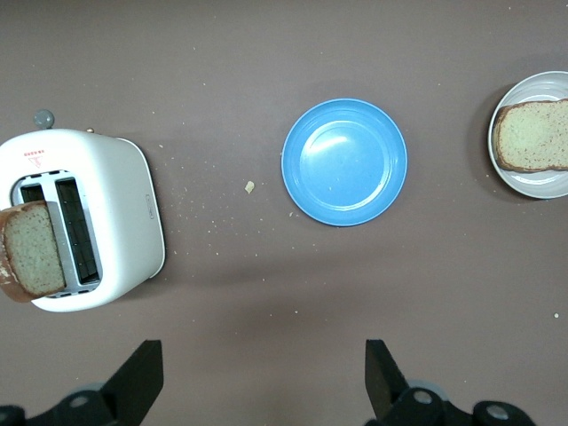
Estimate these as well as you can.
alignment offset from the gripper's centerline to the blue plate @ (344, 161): Right by 4.1 inches, up by 4.6 inches.
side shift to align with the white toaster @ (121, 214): Left by 7.8 inches.
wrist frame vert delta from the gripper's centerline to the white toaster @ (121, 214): Up by 1.6 inches.
